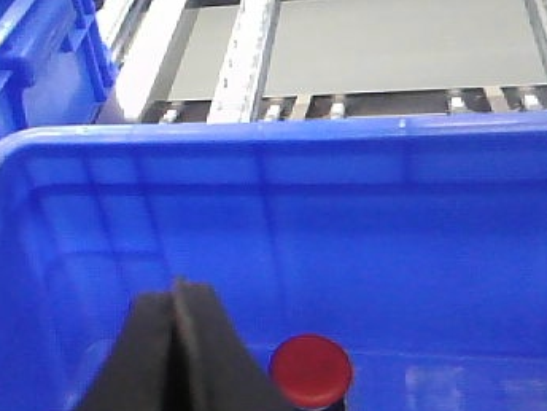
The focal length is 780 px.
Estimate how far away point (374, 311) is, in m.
0.420
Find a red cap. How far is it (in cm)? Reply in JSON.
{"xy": [310, 367], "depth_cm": 36.0}
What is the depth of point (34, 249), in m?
0.423
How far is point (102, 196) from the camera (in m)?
0.412
